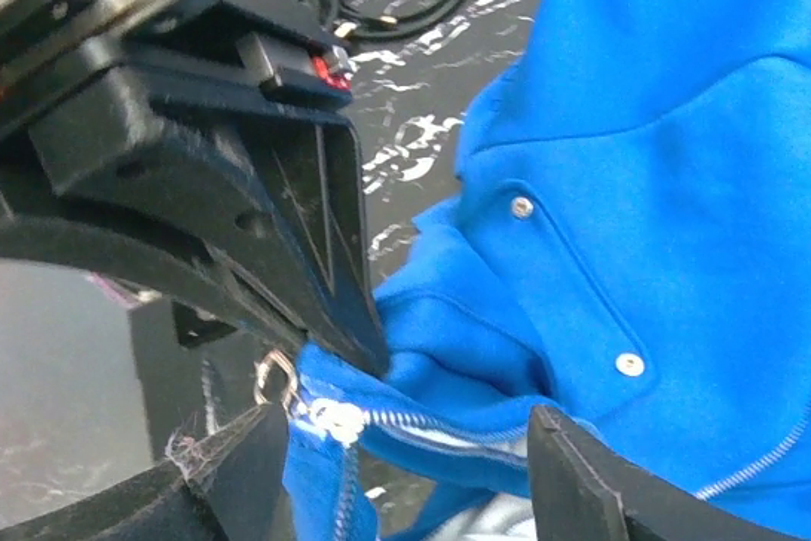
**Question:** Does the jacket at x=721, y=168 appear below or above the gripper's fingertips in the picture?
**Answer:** Above.

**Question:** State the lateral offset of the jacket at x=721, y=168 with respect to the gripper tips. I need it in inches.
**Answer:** 6.5 inches to the right.

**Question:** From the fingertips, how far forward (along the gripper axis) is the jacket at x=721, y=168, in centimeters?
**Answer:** 21.1 centimeters.

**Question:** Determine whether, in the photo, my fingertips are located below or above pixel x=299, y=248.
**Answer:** Below.

